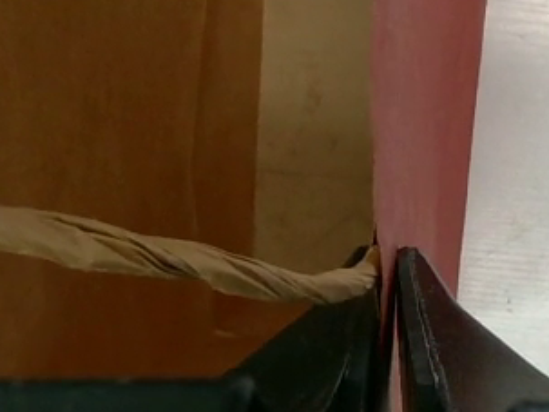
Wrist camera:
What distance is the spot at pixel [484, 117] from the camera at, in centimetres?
34.2 centimetres
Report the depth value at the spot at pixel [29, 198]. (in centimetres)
23.3 centimetres
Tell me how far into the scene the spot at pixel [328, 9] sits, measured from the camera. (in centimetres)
30.3 centimetres
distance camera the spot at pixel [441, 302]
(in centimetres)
10.6 centimetres
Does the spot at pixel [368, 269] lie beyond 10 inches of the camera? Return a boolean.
False
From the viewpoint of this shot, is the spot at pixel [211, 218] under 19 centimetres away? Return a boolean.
False
